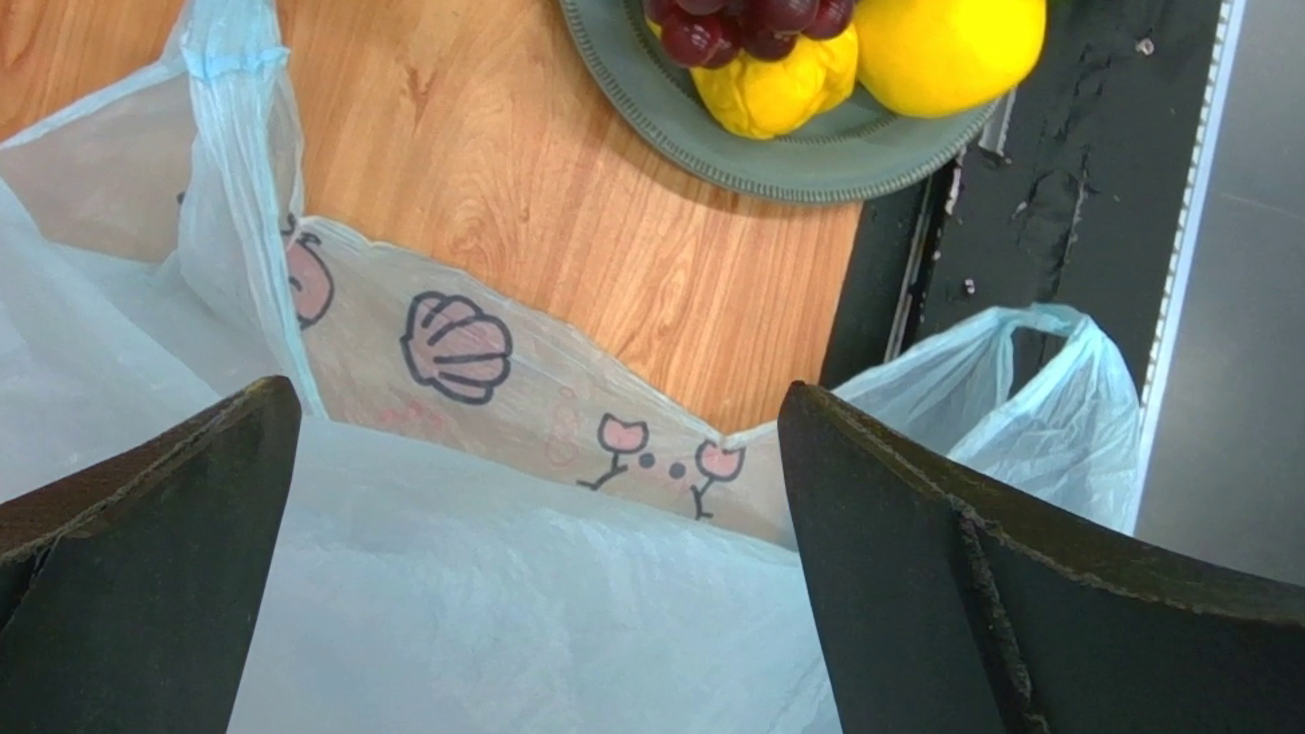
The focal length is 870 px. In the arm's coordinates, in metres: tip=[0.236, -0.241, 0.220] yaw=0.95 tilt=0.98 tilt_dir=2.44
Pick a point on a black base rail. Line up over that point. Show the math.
Black base rail: at (1043, 192)
Where the gripper would land: (475, 395)
Gap right in the picture ≈ 0.262 m
Gap up in the picture ≈ 0.096 m
Picture right, in the arm's axes = (cos(yaw), sin(yaw)) = (cos(0.95), sin(0.95)) = (0.582, 0.813)
Picture up, in the arm's axes = (-sin(yaw), cos(yaw)) = (-0.813, 0.582)
Move = gap right × picture right + gap up × picture up = 0.262 × (0.582, 0.813) + 0.096 × (-0.813, 0.582) = (0.074, 0.269) m
New position = tip + move = (0.236, -0.241) + (0.074, 0.269) = (0.310, 0.028) m
Distance to move = √(0.074² + 0.269²) = 0.279 m
Already lined up (within 0.02 m)? 0.279 ≥ 0.02, so no
